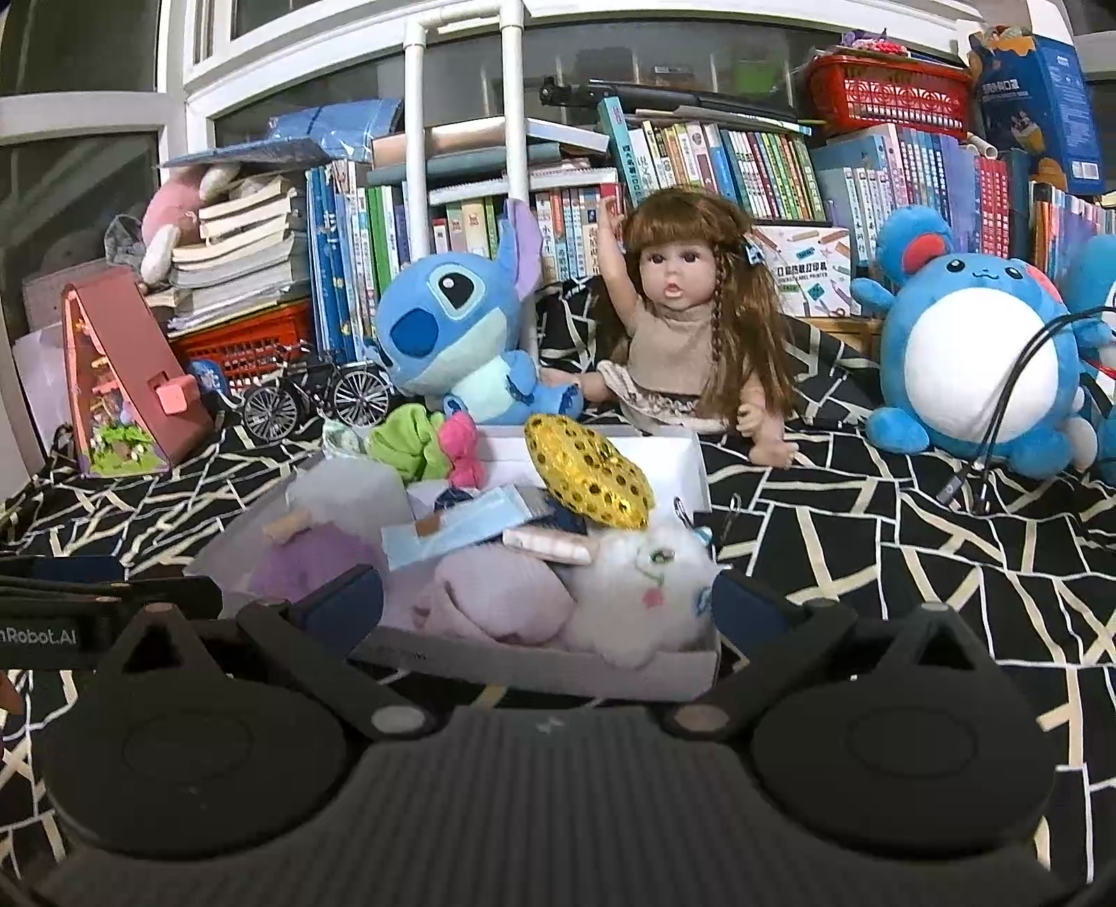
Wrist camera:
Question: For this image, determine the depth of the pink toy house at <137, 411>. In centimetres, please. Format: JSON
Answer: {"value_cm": 44.6}

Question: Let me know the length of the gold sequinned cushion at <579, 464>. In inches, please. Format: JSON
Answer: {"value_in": 3.3}

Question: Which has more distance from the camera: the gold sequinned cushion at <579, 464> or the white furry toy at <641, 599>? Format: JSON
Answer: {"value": "gold sequinned cushion"}

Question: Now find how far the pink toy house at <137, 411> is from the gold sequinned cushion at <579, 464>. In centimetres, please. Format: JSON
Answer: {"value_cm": 51.4}

